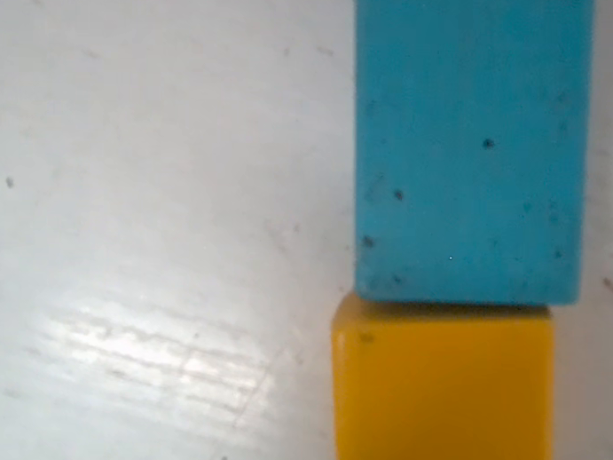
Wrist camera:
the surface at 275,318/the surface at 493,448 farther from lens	The surface at 275,318.
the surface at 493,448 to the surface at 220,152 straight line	5 centimetres.
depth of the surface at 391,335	7 centimetres.
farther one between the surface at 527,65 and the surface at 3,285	The surface at 3,285.
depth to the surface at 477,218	7 centimetres.
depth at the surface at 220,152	9 centimetres.
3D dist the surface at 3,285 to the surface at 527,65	8 centimetres.
